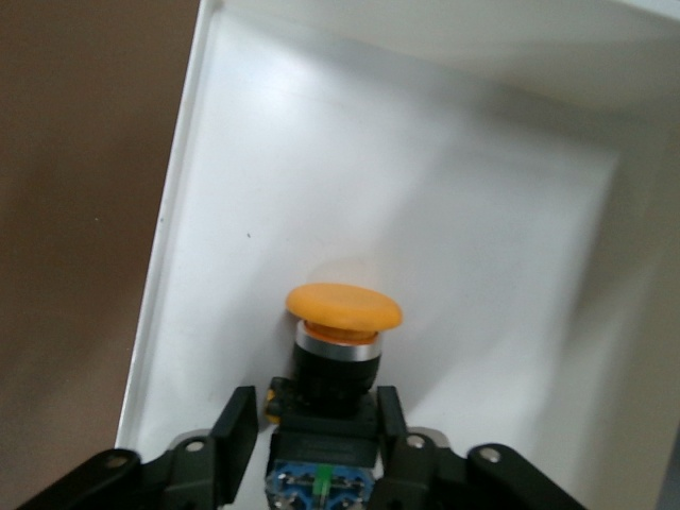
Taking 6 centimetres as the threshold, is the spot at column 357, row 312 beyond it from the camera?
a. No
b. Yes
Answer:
b. Yes
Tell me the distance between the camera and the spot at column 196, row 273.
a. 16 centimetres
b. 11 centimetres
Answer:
a. 16 centimetres
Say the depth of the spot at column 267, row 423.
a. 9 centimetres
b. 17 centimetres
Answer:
b. 17 centimetres
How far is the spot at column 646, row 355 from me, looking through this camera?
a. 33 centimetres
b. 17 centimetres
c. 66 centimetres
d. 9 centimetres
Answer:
b. 17 centimetres
